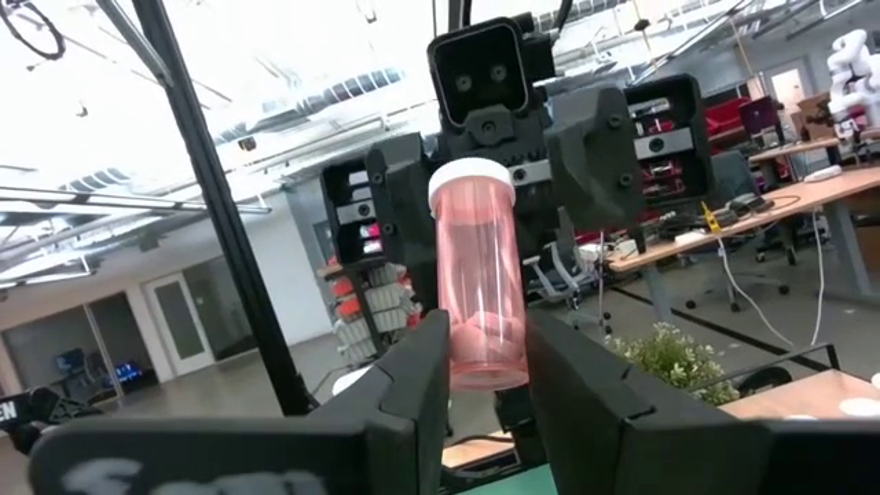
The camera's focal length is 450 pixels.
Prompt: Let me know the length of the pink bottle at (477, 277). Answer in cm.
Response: 6.3 cm

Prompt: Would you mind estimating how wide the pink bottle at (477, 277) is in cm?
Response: 2.1 cm

